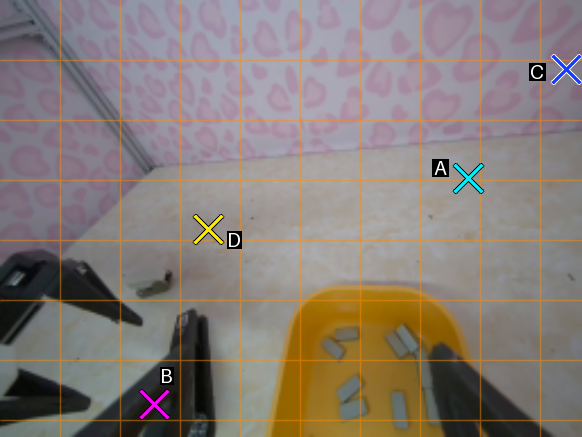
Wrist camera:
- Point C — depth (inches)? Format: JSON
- {"answer_in": 15}
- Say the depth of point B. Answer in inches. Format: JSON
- {"answer_in": 3}
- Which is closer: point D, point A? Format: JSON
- {"answer": "point A"}
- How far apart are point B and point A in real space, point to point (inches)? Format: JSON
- {"answer_in": 20}
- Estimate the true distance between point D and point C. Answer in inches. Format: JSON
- {"answer_in": 28}
